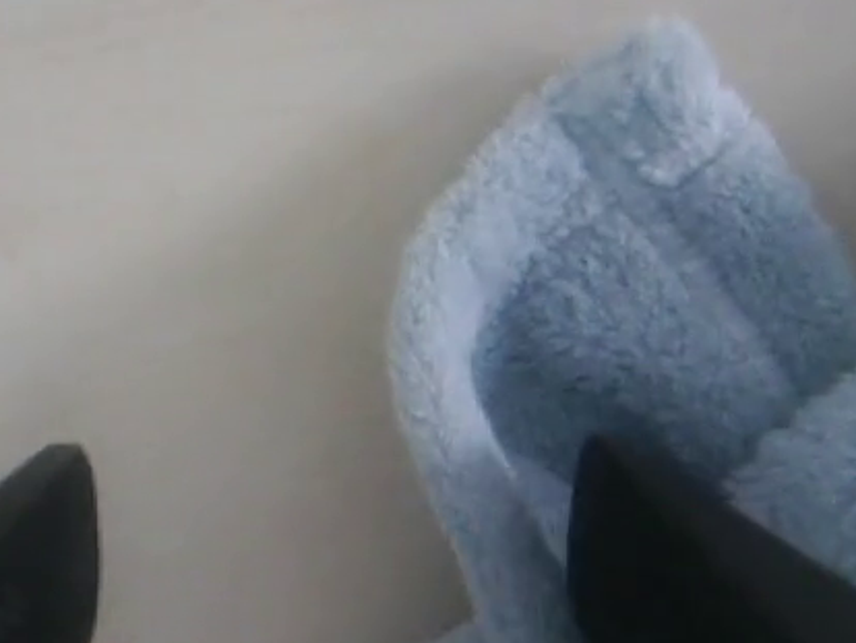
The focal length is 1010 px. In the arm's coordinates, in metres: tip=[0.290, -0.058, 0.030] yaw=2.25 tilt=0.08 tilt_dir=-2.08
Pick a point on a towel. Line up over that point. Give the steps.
Towel: pixel (625, 271)
Going straight down, the gripper lands at: (353, 410)
Gap right in the image ≈ 0.036 m
Gap up in the image ≈ 0.029 m
Image right, in the arm's axes = (cos(yaw), sin(yaw)) = (cos(2.25), sin(2.25)) = (-0.628, 0.778)
Image up, in the arm's axes = (-sin(yaw), cos(yaw)) = (-0.778, -0.628)
Move = gap right * image right + gap up * image up = 0.036 * (-0.628, 0.778) + 0.029 * (-0.778, -0.628) = (-0.045, 0.010) m
New position = tip + move = (0.290, -0.058) + (-0.045, 0.010) = (0.245, -0.048) m
Distance to move = sqrt((-0.045)^2 + 0.010^2) = 0.046 m
Lined up before moving (within 0.02 m)? 0.046 >= 0.02, so no
